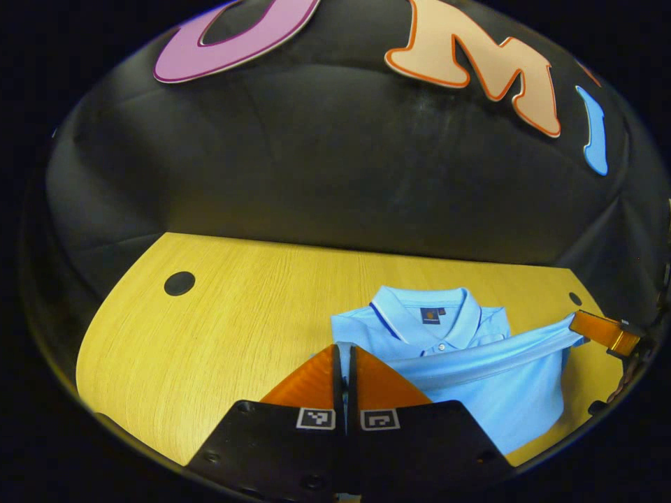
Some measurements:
**Question:** Compute the depth of the surface at column 178, row 258 in camera coordinates.
**Answer:** approx. 318 mm

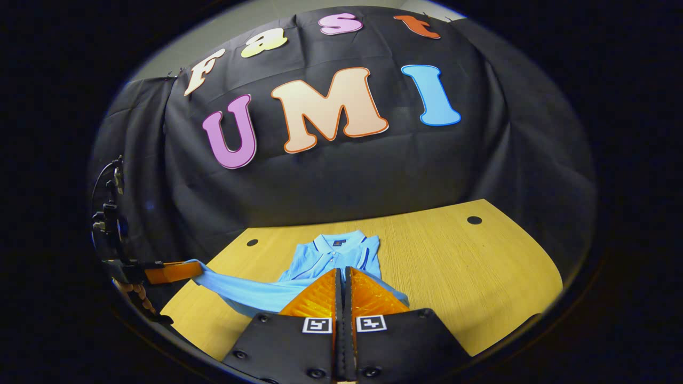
**Question:** Compute the depth of the surface at column 437, row 127 in camera coordinates.
**Answer:** approx. 471 mm

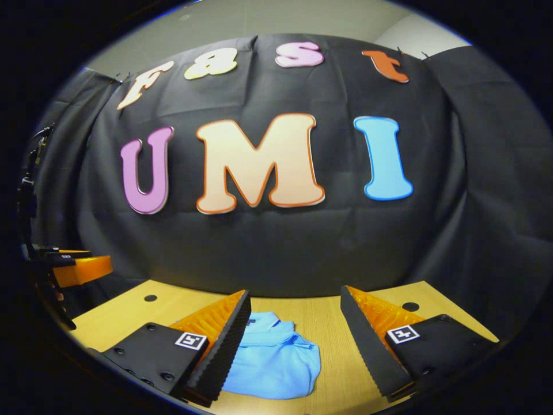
**Question:** Compute the depth of the surface at column 448, row 184 in camera coordinates.
**Answer:** approx. 442 mm

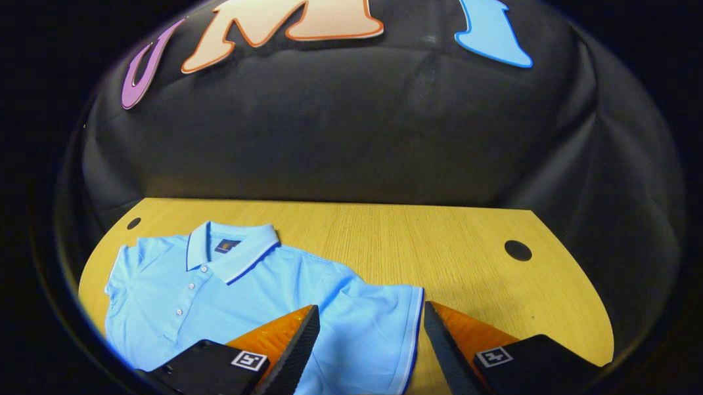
**Question:** Compute the depth of the surface at column 355, row 272 in camera coordinates.
**Answer:** approx. 238 mm

